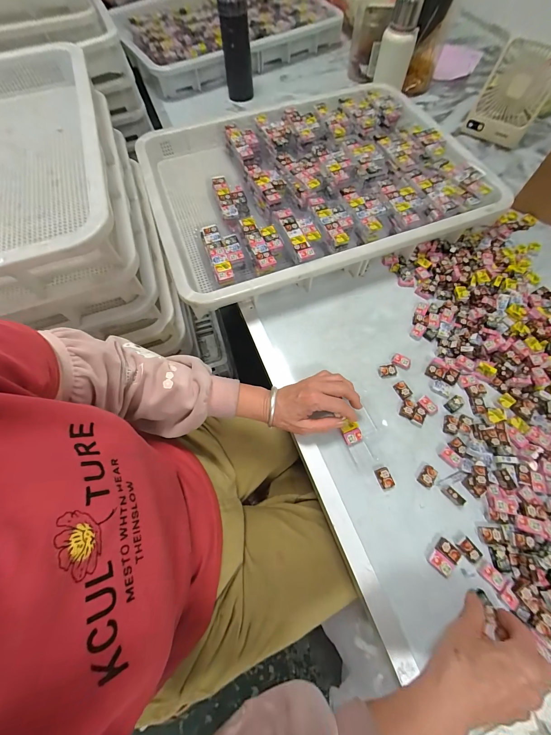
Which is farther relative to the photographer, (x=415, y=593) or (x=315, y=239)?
(x=315, y=239)

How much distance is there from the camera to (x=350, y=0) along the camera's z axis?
3.003 feet

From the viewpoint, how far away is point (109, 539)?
0.666 feet

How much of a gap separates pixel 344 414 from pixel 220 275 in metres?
0.283

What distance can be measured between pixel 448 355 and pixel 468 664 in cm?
36.3

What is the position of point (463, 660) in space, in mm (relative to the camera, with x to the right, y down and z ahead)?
(168, 262, 252)

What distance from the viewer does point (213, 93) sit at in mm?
813

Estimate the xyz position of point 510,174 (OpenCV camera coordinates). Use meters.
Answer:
(0.546, -0.449, 0.655)

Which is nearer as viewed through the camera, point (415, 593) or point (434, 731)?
point (434, 731)

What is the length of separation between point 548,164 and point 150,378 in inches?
29.95

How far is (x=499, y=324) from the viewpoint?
1.517 ft

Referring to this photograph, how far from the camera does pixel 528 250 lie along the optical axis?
0.536m

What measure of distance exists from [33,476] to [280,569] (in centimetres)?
33.3

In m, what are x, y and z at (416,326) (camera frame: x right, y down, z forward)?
(0.239, -0.070, 0.476)

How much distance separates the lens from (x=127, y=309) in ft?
1.365

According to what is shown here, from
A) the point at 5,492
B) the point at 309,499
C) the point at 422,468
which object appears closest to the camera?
the point at 5,492

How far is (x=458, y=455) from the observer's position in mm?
390

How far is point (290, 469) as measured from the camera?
1.845 ft

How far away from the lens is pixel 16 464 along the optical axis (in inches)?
6.85

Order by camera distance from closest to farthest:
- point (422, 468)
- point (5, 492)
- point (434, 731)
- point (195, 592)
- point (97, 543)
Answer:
point (5, 492) → point (97, 543) → point (434, 731) → point (195, 592) → point (422, 468)

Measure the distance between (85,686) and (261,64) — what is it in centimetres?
126.2

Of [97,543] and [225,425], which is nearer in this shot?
[97,543]

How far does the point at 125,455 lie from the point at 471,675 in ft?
1.168
